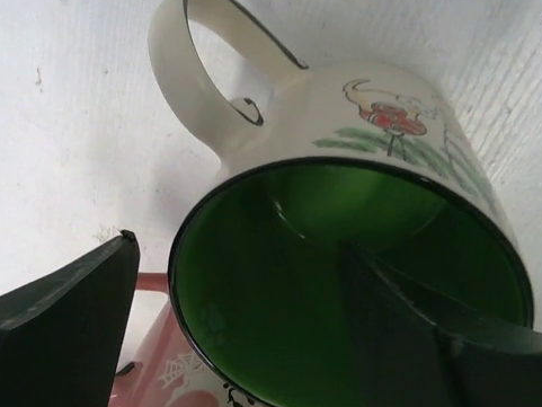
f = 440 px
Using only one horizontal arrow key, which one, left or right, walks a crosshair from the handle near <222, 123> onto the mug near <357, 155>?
right
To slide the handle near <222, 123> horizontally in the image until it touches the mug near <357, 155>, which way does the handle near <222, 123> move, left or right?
right
